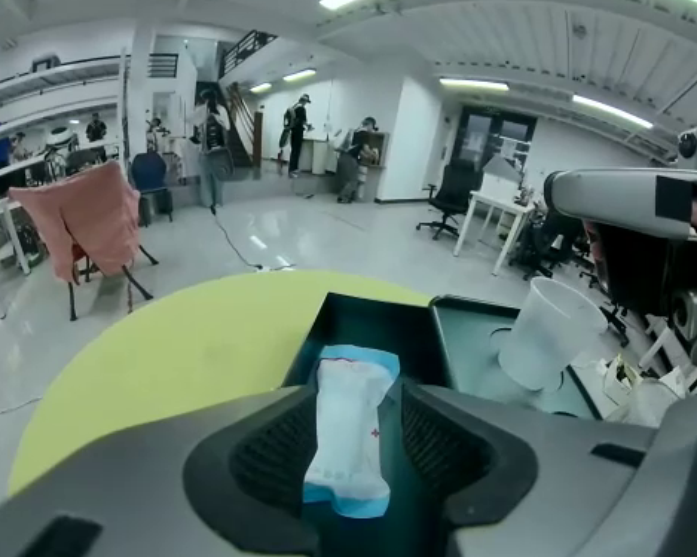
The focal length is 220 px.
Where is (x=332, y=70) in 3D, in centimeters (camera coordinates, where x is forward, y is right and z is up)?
(379.7, -40.4, 442.8)

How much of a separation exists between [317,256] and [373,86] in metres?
3.77

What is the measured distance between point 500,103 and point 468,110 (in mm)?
901

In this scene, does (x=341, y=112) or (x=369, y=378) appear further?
(x=341, y=112)

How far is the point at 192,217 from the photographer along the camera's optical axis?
256.5 cm

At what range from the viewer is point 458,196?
2948 millimetres

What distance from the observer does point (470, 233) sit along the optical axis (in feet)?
11.73

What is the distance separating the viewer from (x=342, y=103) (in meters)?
3.98

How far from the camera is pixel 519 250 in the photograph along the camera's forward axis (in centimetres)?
267.9

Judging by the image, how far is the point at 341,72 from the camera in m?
3.72

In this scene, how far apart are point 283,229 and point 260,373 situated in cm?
250.9

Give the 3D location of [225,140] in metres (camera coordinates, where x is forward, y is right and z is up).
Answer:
(2.514, -1.637, 1.808)

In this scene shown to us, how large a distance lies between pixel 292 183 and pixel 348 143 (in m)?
1.24

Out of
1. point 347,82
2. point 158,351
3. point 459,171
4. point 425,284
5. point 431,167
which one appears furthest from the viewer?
point 431,167

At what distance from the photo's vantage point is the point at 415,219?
147.53 inches

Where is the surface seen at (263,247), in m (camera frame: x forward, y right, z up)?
(2.113, -0.819, 0.301)

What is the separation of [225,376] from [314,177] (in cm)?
449.5

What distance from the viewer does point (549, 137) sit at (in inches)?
132.28

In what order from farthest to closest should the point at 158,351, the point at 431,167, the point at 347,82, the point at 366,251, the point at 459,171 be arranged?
the point at 431,167
the point at 347,82
the point at 459,171
the point at 366,251
the point at 158,351

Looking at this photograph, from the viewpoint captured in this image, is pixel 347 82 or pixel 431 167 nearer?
pixel 347 82

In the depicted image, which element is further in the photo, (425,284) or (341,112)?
(341,112)

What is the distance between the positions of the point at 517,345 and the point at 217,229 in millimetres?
2772

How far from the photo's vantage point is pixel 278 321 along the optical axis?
304 millimetres
